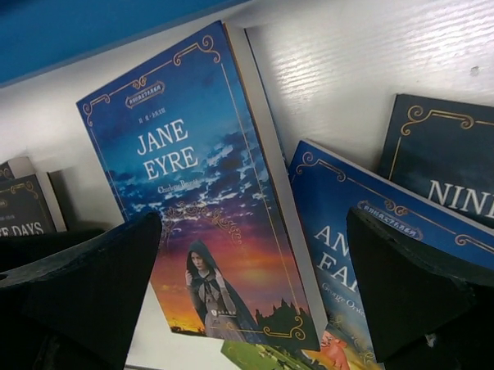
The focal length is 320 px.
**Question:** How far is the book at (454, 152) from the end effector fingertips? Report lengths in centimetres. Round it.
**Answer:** 12 centimetres.

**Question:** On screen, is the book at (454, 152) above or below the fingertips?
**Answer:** Above.

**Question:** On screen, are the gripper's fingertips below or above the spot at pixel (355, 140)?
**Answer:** Below.

